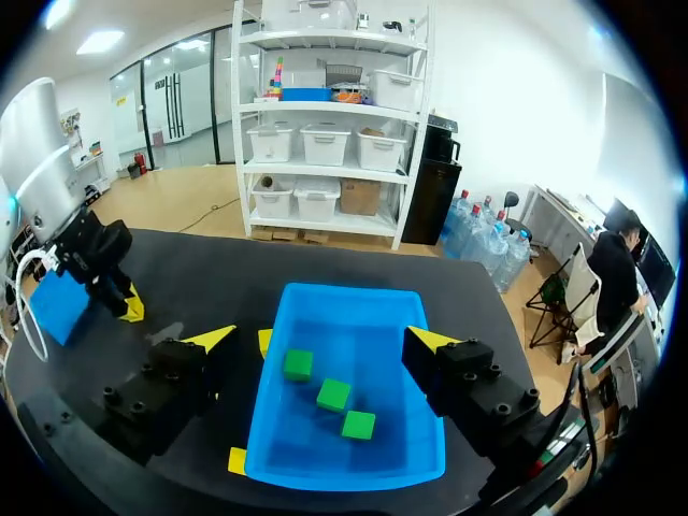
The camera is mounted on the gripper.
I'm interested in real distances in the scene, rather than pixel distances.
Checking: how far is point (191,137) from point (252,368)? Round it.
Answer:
approximately 3.8 m
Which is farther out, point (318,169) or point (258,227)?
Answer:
point (258,227)
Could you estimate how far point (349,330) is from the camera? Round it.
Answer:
approximately 0.3 m
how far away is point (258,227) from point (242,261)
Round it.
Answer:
approximately 1.4 m
